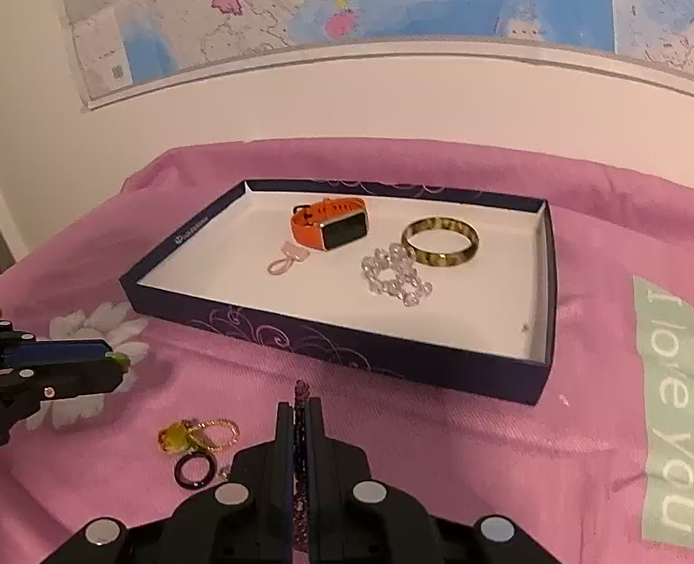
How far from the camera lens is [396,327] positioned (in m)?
0.254

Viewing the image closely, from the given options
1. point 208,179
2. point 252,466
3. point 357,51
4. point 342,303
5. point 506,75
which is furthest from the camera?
point 208,179

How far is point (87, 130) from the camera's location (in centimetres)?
63.2

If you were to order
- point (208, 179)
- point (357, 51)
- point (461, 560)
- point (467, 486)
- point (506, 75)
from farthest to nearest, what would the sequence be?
point (208, 179) > point (357, 51) > point (506, 75) > point (467, 486) > point (461, 560)

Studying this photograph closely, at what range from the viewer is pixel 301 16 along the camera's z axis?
1.268 ft

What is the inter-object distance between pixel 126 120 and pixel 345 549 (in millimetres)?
712

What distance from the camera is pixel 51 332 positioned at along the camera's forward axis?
0.943ft

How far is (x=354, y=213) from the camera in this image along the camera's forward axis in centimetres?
33.1

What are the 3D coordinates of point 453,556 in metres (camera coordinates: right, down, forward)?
(0.021, 0.049, 0.061)

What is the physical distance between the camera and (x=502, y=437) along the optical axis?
18.2 centimetres

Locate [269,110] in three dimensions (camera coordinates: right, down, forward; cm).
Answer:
(-9.1, -21.7, 47.7)

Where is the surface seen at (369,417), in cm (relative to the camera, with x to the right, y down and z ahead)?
(1.2, 6.9, 20.3)

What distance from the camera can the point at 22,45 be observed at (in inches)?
22.14

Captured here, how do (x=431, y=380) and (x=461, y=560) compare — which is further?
(x=431, y=380)

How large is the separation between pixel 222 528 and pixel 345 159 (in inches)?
16.82

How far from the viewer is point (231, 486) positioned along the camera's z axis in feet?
0.244

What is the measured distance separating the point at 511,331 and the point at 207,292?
222 millimetres

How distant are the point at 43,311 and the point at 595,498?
45.0cm

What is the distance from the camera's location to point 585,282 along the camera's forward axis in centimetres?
26.7

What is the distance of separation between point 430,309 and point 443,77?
0.254m

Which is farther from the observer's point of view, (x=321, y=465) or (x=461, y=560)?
(x=321, y=465)

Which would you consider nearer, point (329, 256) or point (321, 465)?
point (321, 465)

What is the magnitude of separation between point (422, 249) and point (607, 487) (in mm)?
219
